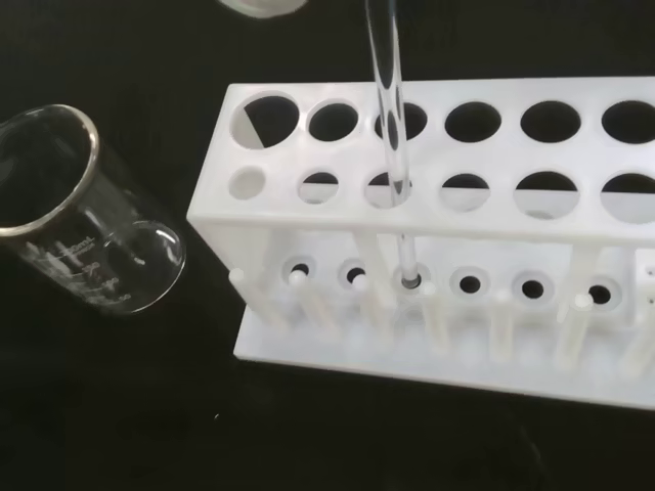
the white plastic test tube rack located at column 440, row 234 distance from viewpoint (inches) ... 9
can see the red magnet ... N.
